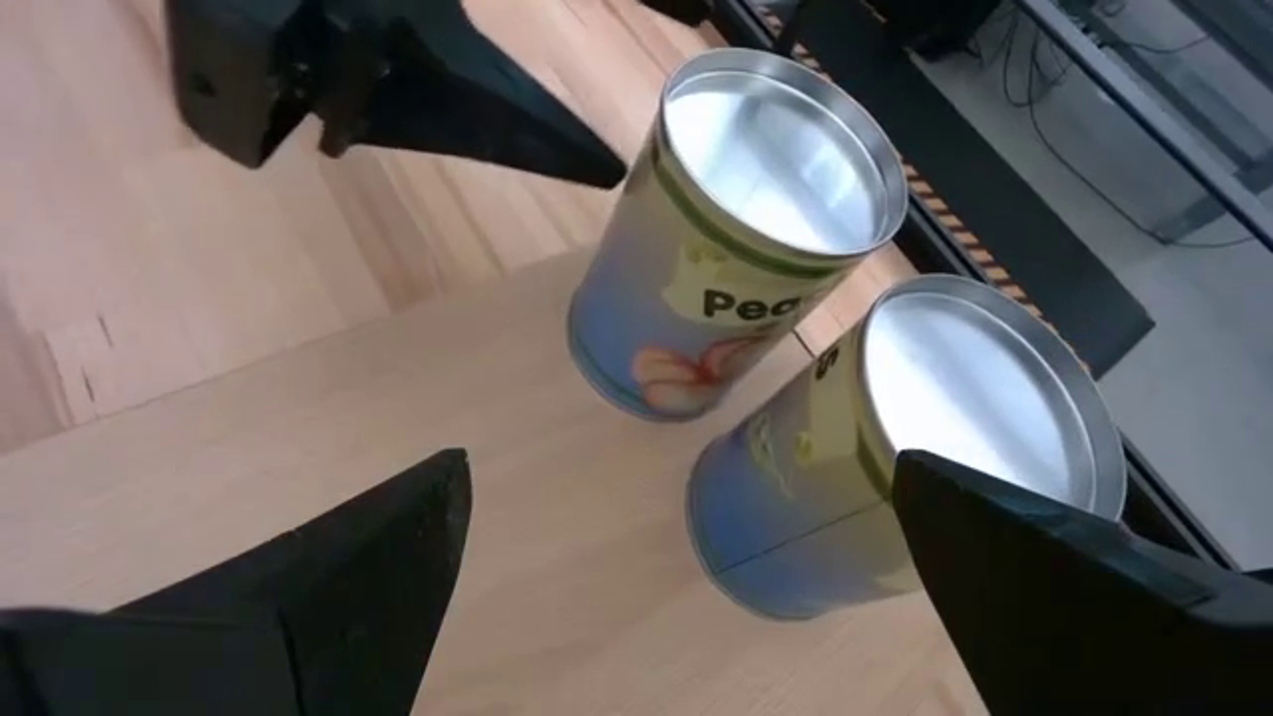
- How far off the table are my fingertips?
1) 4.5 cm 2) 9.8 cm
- 2
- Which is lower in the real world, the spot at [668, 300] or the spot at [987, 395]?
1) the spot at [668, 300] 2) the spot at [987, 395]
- 1
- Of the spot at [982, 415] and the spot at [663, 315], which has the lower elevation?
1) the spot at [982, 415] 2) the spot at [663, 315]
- 2
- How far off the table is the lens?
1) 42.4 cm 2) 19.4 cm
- 2
